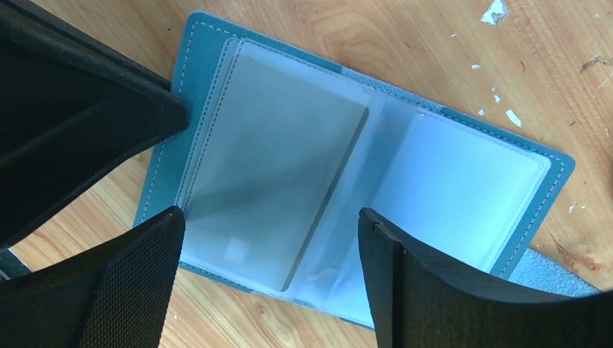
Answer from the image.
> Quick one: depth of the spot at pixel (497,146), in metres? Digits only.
0.150
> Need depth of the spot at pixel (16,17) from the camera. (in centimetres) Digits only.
7.6
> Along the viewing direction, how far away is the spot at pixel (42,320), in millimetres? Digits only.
60
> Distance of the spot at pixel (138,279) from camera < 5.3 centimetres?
Nope
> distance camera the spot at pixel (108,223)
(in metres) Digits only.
0.162
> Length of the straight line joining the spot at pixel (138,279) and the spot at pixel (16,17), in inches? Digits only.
2.7
